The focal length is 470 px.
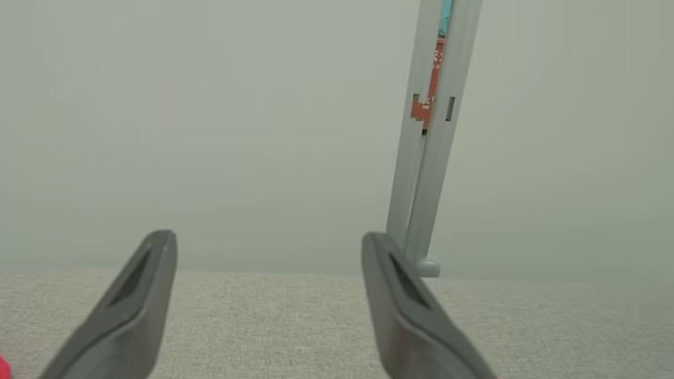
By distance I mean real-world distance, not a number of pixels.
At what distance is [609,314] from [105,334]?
0.460 meters

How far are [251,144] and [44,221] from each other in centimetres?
34.9

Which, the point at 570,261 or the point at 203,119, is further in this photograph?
the point at 570,261

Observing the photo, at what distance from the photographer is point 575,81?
0.714 metres

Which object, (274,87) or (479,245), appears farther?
(479,245)

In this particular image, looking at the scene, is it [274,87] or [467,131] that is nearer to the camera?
[274,87]

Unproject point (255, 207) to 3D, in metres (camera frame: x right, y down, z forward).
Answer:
(-0.126, 0.027, 0.700)

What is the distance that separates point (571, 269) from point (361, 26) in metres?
0.525

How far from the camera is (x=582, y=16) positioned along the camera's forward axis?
2.245 ft

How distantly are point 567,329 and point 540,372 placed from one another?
0.259ft

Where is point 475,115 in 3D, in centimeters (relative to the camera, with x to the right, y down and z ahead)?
(19.3, -10.4, 70.9)

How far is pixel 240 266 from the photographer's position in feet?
2.389

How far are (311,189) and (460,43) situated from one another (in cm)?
28.4

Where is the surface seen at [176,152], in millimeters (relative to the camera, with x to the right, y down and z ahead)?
(-234, -56, 654)

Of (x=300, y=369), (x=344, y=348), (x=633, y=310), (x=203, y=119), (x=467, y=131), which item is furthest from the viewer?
(x=467, y=131)

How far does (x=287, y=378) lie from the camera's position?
28.8 centimetres

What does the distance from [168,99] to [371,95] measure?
28.4 cm

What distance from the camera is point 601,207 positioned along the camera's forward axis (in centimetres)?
79.1

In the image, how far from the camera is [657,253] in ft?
2.740

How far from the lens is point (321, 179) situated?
2.306 ft

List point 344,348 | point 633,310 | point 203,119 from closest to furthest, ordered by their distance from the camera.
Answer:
point 344,348
point 633,310
point 203,119

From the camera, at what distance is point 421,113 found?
69.6cm

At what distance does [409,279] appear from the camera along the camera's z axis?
0.310ft
